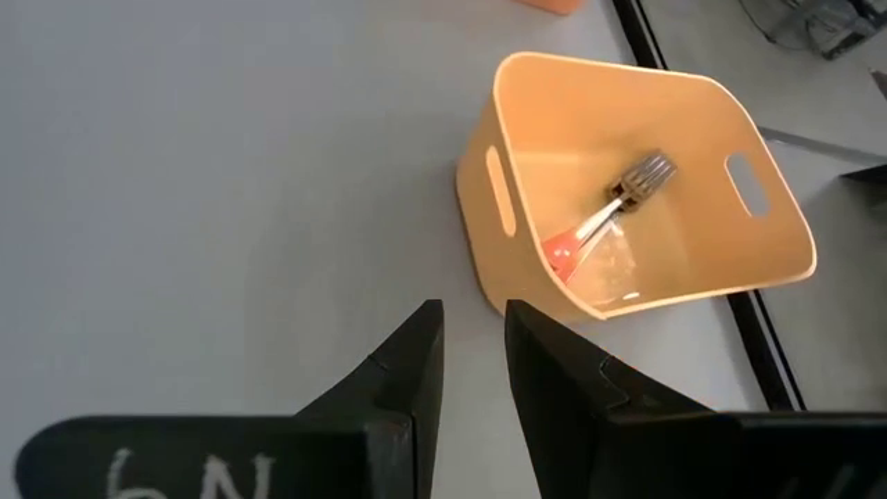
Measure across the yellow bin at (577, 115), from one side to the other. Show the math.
Real span ≈ 15.9 cm
Opposite edges: (605, 64), (653, 306)
Apparent span = √((653 - 605)² + (306 - 64)²) = 247 px
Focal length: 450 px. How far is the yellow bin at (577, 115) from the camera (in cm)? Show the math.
Distance from the camera = focal length · real span / apparent span = 450 · 15.9 / 247 = 29.0 cm
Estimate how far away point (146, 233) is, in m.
0.210
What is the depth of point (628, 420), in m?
0.058
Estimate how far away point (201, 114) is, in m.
0.244
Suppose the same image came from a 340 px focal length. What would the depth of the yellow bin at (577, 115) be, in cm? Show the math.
Distance from the camera = focal length · real span / apparent span = 340 · 15.9 / 247 = 21.9 cm
